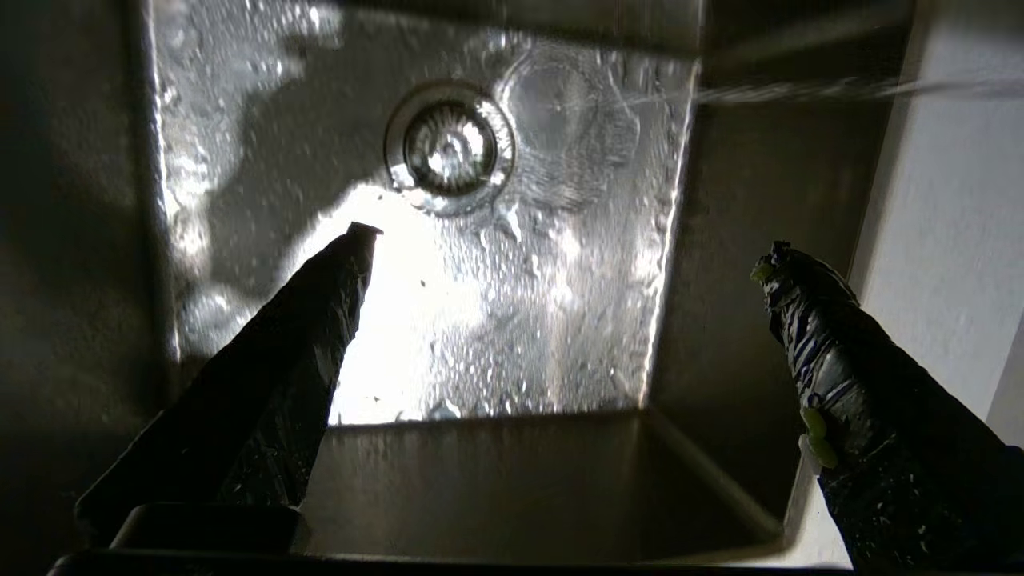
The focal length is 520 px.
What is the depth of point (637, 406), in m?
0.599
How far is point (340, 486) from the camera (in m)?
0.457
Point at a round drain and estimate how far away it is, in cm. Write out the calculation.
Location: (450, 149)
Edge pixels: (440, 84), (458, 213)
Size in the image = sqrt((458 - 440)^2 + (213 - 84)^2) = 130 px
True size ≈ 11.7 cm
Distance = focal length * true size / size in the image = 520 * 11.7 / 130 = 46.8 cm
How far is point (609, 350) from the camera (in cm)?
57.3
